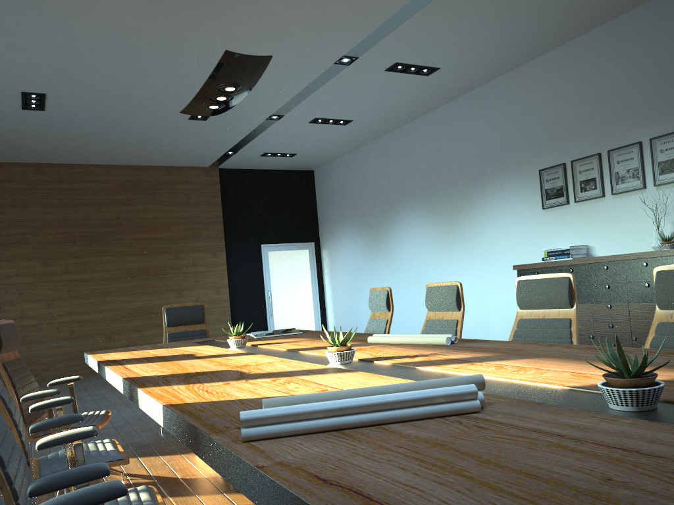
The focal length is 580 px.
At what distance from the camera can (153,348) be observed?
4.52 metres

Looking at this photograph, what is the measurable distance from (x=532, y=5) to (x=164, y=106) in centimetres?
462

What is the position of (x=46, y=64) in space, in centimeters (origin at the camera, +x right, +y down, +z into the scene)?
(-301, -223, 605)

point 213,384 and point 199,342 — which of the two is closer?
point 213,384

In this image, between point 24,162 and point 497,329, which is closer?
point 497,329

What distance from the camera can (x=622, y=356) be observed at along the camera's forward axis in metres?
1.38

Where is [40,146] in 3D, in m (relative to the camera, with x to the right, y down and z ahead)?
(-4.56, -2.05, 8.97)

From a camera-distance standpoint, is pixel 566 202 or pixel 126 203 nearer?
pixel 566 202

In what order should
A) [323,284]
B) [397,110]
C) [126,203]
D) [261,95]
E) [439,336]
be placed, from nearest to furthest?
[439,336] < [261,95] < [397,110] < [126,203] < [323,284]

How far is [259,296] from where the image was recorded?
11788 millimetres

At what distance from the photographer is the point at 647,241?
5.95 metres

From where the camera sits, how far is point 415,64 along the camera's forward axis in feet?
22.7

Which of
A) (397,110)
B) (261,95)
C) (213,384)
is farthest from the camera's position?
(397,110)

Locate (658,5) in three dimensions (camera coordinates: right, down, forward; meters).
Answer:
(3.13, -2.67, 5.68)

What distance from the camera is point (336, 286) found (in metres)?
12.0

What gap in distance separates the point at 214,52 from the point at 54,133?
3.60 metres

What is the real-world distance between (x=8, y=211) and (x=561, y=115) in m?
8.62

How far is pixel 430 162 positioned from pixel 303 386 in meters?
7.39

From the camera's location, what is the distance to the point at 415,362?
8.19ft

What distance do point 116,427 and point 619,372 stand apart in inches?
201

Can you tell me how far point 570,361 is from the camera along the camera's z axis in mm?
2175

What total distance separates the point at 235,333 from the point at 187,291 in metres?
7.30

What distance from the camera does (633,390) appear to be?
1.35 meters
